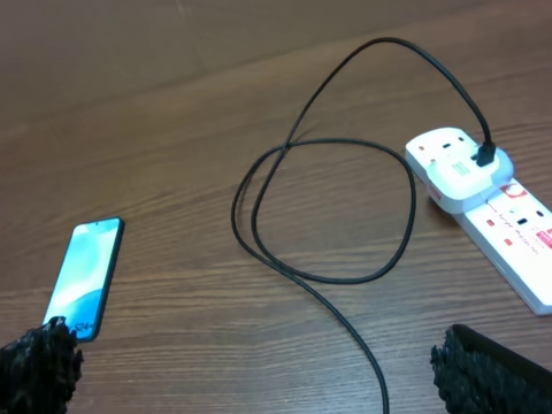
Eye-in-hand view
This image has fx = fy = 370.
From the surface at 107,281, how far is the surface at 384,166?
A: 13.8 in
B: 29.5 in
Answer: A
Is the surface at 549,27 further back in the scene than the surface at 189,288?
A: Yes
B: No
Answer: A
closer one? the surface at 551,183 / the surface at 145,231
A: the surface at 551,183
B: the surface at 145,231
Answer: A
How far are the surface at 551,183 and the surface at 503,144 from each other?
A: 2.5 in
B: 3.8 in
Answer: A
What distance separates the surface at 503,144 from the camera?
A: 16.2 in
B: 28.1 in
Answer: A
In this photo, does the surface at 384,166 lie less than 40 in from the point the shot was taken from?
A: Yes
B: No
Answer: A
